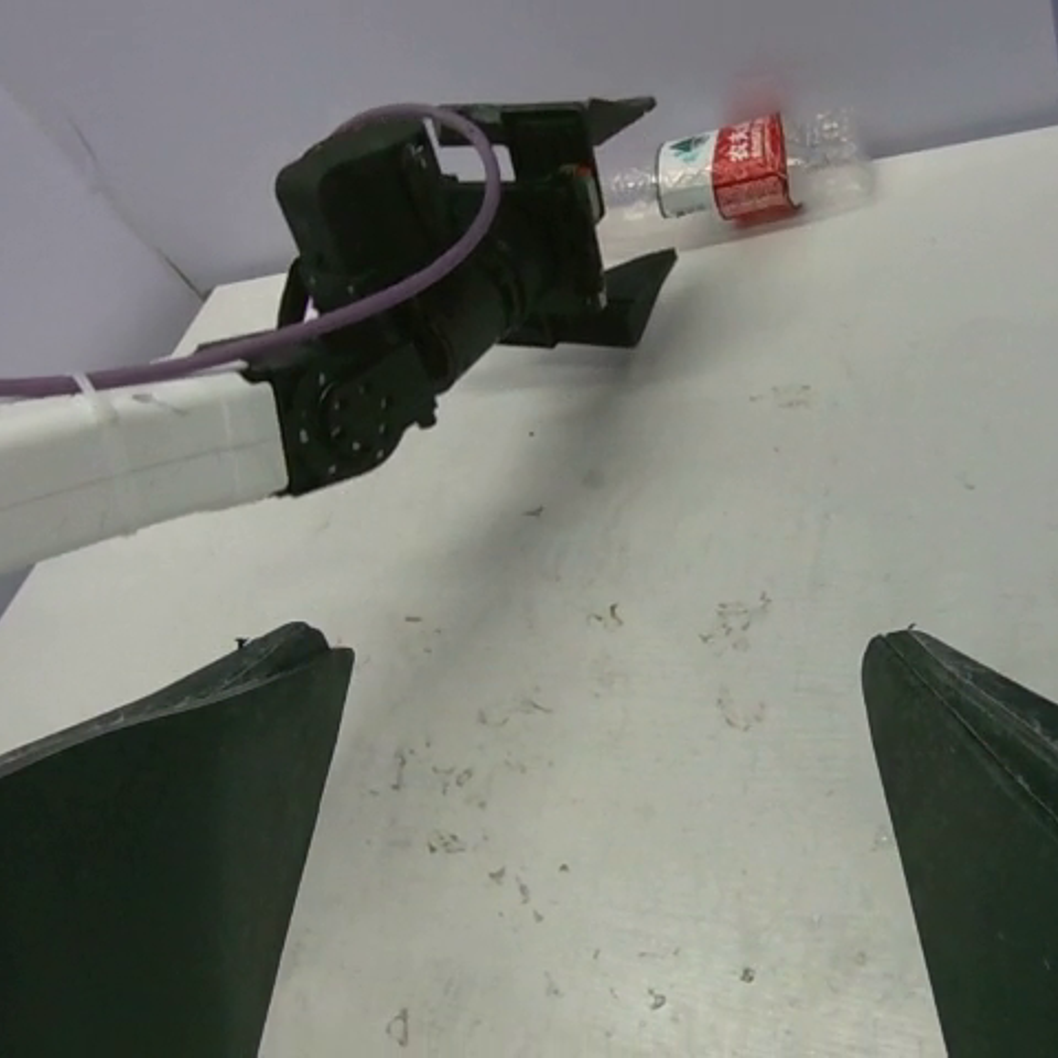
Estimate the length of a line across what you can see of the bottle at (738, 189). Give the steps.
Actual span ≈ 6.3 cm
Edge pixels: (728, 127), (744, 225)
Span in pixels = √((744 − 728)² + (225 − 127)²) = 99 px
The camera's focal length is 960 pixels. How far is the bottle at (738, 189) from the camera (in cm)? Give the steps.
Depth = focal length × actual span ÷ span in pixels = 960 × 6.3 ÷ 99 = 61.1 cm
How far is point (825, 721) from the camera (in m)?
0.410
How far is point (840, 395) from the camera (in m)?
0.516
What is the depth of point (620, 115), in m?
0.509
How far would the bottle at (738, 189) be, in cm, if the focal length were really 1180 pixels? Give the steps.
Depth = focal length × actual span ÷ span in pixels = 1180 × 6.3 ÷ 99 = 75.1 cm
